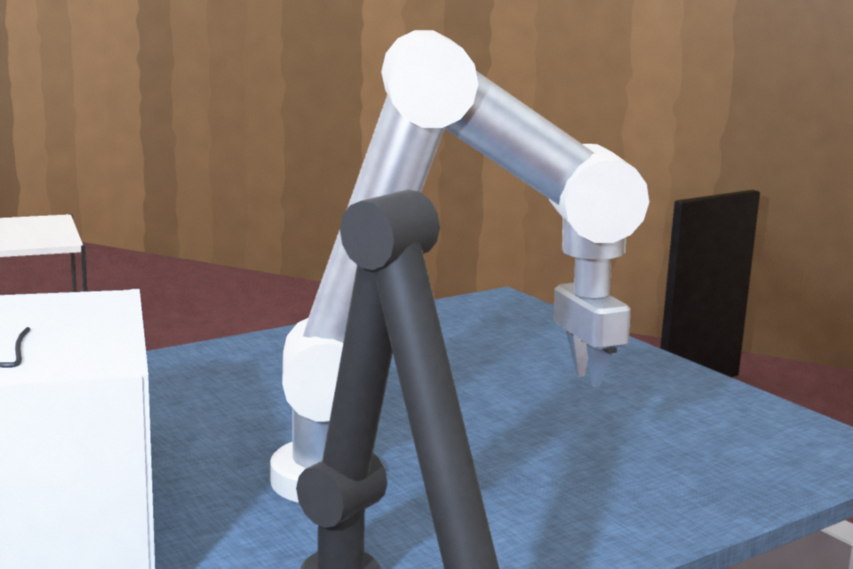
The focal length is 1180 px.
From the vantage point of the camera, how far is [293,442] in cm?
139.6

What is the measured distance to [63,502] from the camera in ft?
3.568

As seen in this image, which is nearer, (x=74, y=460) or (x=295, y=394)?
(x=74, y=460)

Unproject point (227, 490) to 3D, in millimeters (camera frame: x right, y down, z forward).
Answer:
(-236, 243, 1398)

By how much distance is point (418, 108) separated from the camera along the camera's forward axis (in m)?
1.253

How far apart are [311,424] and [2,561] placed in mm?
389

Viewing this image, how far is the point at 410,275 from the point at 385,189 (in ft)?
0.954

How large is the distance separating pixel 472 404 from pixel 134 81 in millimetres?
3609

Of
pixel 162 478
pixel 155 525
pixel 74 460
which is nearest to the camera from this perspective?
pixel 74 460

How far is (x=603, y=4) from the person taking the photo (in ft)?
13.226

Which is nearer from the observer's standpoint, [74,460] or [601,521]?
[74,460]

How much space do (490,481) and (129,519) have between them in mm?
492

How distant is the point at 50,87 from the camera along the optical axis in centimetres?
508.8

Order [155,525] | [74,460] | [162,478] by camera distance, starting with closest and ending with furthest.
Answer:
[74,460], [155,525], [162,478]

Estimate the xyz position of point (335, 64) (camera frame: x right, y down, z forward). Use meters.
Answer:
(-0.347, -0.838, 4.504)

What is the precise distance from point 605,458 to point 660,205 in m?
2.717

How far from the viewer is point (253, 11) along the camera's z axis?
4.590 meters

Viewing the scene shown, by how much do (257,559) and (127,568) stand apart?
0.165 m

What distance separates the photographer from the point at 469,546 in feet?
3.262

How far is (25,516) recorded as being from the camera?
108.2 cm

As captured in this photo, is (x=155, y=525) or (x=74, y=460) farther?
(x=155, y=525)

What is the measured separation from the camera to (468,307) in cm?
211.2

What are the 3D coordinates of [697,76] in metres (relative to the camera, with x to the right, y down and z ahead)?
(0.911, -0.696, 3.964)
